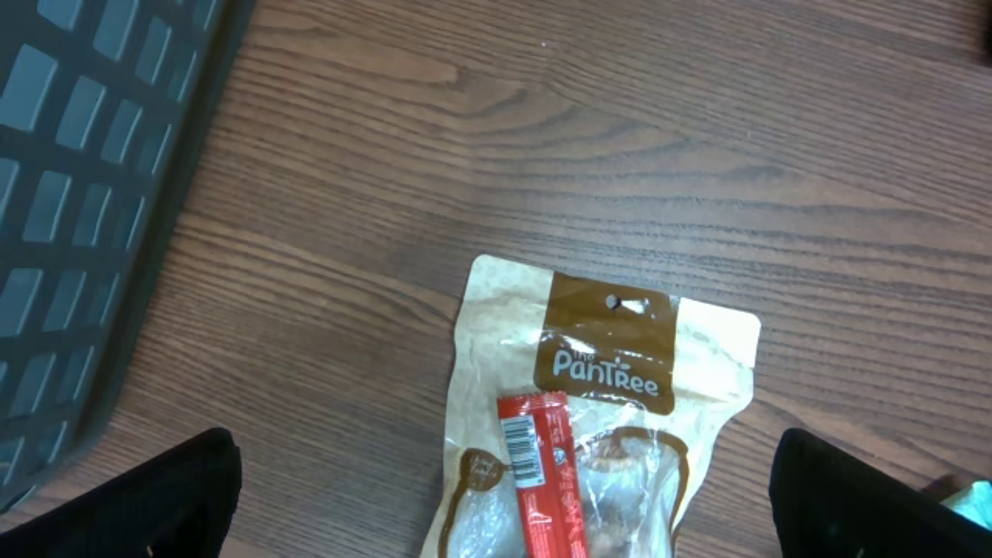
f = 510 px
the snack pouch camera range (meters):
0.26
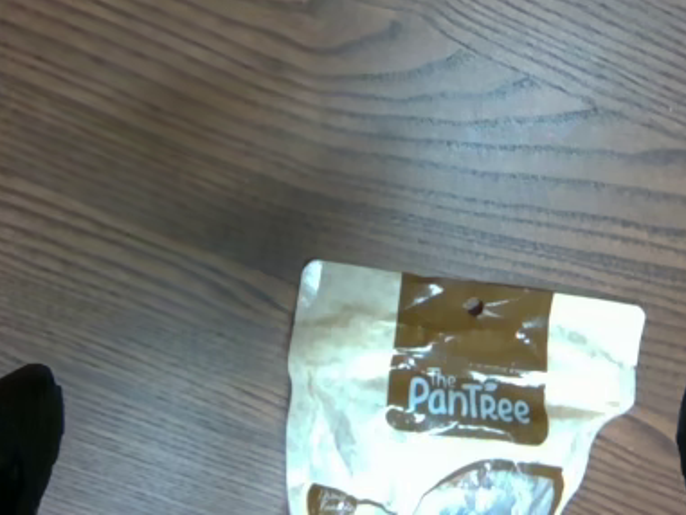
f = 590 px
the bag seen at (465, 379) camera range (meters):
0.27
